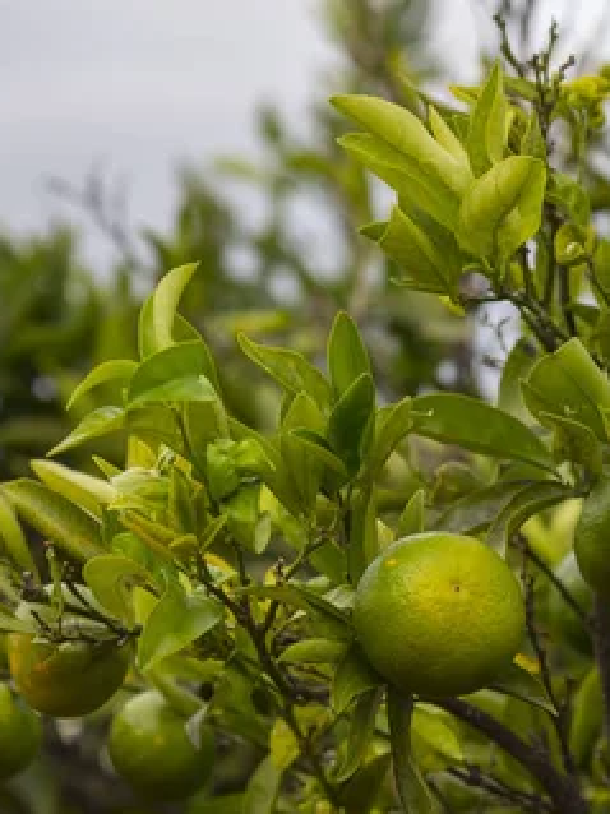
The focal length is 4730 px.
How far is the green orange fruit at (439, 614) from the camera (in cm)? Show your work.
Endpoints: (350, 614), (526, 615)
True size ≈ 7.2 cm
Size in pixels = sqrt((526 - 350)^2 + (615 - 614)^2) = 176 px
Depth = focal length * true size / size in pixels = 4730 * 7.2 / 176 = 193.5 cm
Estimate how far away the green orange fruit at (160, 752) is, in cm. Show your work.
Endpoints: (159, 691), (159, 802)
True size ≈ 5.1 cm
Size in pixels = 802 - 691 = 111 px
Depth = focal length * true size / size in pixels = 4730 * 5.1 / 111 = 217.3 cm
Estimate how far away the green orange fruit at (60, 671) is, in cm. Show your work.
Endpoints: (7, 662), (128, 670)
True size ≈ 5.2 cm
Size in pixels = sqrt((128 - 7)^2 + (670 - 662)^2) = 121 px
Depth = focal length * true size / size in pixels = 4730 * 5.2 / 121 = 203.3 cm
